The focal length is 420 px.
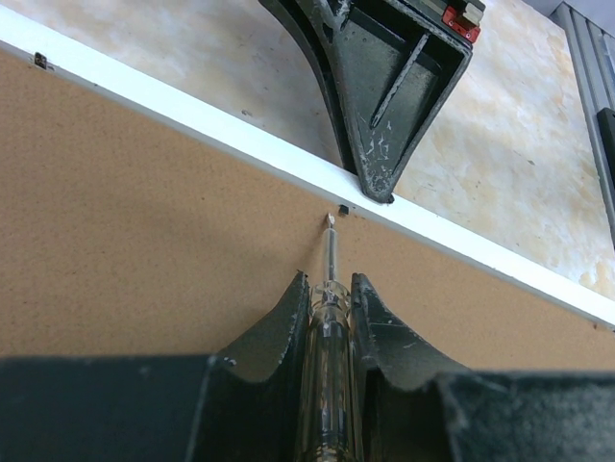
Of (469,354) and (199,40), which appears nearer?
(469,354)

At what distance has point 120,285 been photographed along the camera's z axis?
0.149 m

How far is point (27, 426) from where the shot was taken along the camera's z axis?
0.032 meters

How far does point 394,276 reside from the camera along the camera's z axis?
19.5 cm

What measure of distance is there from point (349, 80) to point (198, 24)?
0.117 m

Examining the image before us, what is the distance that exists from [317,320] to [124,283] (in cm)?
7.3

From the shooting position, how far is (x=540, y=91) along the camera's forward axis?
39.2 cm

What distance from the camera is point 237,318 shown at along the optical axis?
15.8 centimetres

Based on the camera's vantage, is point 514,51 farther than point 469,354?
Yes

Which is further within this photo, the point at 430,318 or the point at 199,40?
the point at 199,40

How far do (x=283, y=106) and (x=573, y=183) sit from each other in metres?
0.261

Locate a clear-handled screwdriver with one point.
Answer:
[329,332]

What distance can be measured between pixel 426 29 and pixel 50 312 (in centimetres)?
18.4

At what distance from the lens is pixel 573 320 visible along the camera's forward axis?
0.230m

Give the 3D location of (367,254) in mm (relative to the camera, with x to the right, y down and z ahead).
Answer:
(29, 11, 195)

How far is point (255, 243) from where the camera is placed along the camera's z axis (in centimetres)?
17.5

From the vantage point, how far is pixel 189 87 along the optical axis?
226mm

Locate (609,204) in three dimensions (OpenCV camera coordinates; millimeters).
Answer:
(267, -23, 348)
